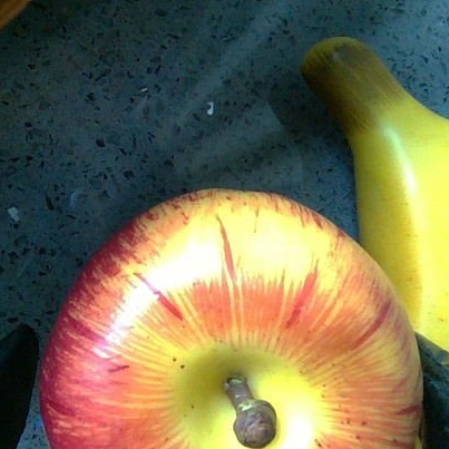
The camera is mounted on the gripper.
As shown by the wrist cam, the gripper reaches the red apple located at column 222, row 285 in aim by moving up.
